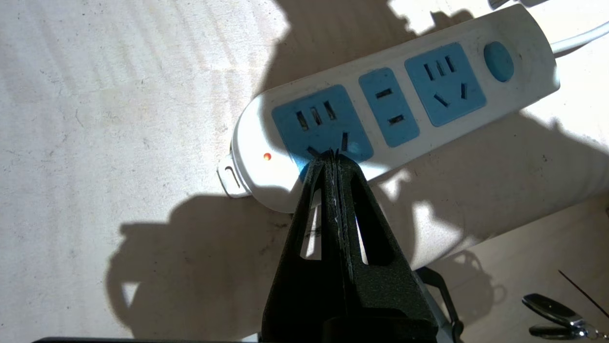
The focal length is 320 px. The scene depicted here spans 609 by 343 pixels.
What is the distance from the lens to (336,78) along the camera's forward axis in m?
0.134

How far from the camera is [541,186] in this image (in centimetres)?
18.7

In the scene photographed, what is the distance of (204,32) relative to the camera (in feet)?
0.507

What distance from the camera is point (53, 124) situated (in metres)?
0.132

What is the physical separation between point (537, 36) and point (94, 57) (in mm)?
217

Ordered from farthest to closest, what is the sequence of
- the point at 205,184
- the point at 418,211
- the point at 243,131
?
the point at 418,211, the point at 205,184, the point at 243,131

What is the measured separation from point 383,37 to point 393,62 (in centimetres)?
4.4

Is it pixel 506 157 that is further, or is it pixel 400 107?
pixel 506 157

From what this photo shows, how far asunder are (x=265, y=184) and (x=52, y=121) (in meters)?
0.097

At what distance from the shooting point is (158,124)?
142mm

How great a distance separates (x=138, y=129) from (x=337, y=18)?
0.385 ft

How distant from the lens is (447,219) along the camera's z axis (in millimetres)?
170

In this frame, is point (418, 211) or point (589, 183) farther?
point (589, 183)

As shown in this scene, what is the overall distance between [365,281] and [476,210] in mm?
131

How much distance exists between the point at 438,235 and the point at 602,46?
18.4cm

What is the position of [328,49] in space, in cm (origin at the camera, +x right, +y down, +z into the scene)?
(1.3, -6.5, 16.8)

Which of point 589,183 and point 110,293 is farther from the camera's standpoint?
point 589,183

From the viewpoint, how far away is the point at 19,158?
128 mm

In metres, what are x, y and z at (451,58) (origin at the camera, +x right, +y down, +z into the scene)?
(0.069, -0.053, 0.149)

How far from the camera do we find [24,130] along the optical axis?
130 mm

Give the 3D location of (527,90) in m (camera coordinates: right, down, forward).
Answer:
(0.111, -0.040, 0.157)

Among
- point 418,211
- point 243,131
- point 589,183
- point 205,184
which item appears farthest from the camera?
point 589,183

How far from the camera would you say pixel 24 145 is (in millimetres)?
129
